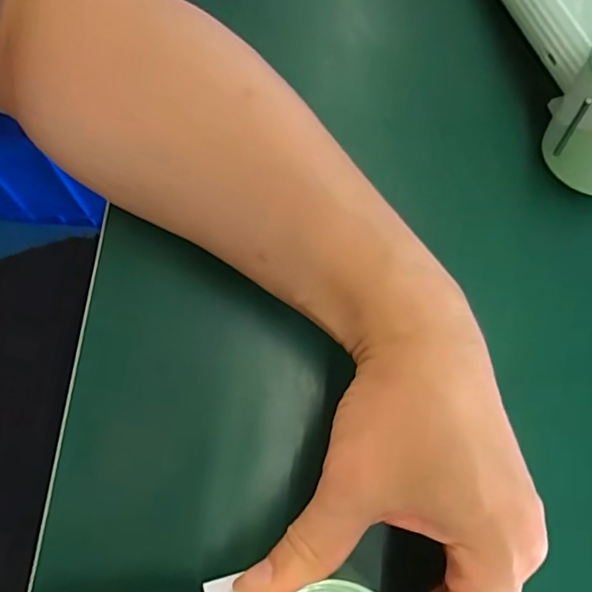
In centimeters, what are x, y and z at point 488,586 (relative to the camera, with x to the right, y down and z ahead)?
(6.4, 9.9, 17.1)

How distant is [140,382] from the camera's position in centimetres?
27.0

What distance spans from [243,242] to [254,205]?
16mm

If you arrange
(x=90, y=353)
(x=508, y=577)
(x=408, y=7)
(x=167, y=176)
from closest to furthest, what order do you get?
(x=508, y=577) → (x=167, y=176) → (x=90, y=353) → (x=408, y=7)

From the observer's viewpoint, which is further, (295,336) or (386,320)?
(295,336)

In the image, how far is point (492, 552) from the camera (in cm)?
17.0

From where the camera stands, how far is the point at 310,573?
0.187m

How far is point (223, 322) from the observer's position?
0.278 metres

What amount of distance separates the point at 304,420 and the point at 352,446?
78 mm

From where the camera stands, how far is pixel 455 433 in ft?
0.584

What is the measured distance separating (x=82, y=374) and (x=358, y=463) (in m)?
0.157

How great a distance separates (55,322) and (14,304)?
0.117 ft

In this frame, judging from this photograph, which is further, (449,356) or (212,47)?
(212,47)

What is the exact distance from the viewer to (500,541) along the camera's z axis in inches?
6.70

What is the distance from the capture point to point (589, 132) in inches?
10.73

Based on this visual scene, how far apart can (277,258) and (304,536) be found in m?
0.112

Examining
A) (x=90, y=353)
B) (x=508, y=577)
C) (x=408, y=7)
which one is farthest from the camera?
(x=408, y=7)

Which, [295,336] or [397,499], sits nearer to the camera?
[397,499]

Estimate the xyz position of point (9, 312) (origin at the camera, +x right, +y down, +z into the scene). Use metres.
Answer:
(-0.246, 0.017, 0.434)

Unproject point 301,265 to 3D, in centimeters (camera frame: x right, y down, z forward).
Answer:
(0.1, -1.1, 21.8)

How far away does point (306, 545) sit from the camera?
191 mm

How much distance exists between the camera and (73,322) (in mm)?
444

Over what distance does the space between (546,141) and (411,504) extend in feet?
0.726
